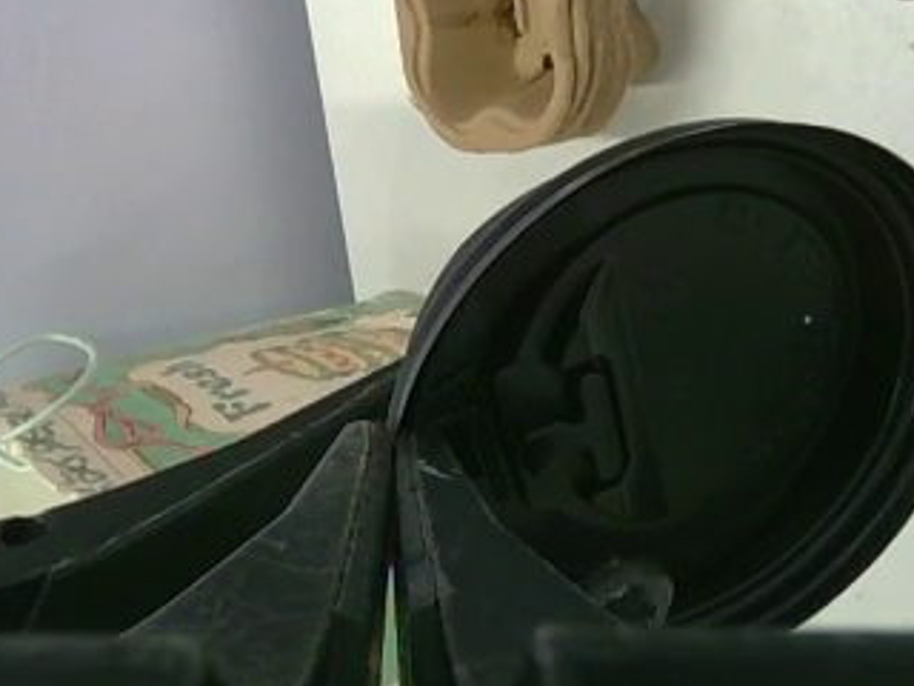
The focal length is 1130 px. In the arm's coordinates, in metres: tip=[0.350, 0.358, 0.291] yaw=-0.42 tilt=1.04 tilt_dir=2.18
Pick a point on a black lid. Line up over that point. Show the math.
Black lid: at (692, 364)
Spot straight below the gripper: (561, 387)
Error right in the image ≈ 0.006 m
Error up in the image ≈ 0.001 m
Image right, in the arm's axes = (cos(yaw), sin(yaw)) = (cos(-0.42), sin(-0.42)) = (0.913, -0.408)
Image up, in the arm's axes = (-sin(yaw), cos(yaw)) = (0.408, 0.913)
Move = error right × image right + error up × image up = 0.006 × (0.913, -0.408) + 0.001 × (0.408, 0.913) = (0.006, -0.002) m
Target = tip + move = (0.350, 0.358) + (0.006, -0.002) = (0.356, 0.356) m
Distance to move = √(0.006² + (-0.002)²) = 0.006 m
Lined up before the move (within 0.02 m)? 0.006 < 0.02, so yes
